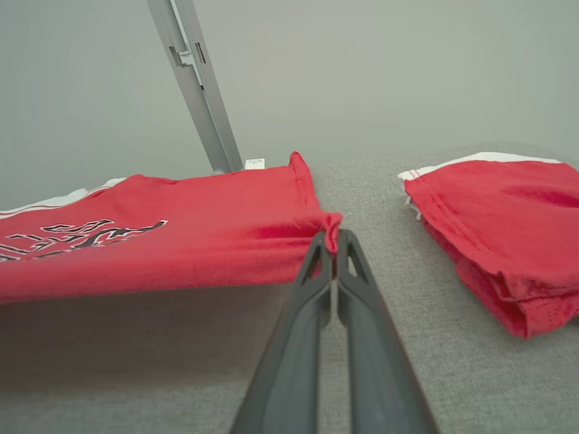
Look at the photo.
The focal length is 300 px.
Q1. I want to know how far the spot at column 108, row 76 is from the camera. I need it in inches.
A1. 24.8

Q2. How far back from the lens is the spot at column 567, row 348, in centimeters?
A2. 14.6

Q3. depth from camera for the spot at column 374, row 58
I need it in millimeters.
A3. 560

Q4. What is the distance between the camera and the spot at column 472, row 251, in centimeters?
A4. 16.2

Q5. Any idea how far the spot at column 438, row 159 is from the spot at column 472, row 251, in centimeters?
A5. 22.2

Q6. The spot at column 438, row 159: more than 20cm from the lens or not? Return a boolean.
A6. true

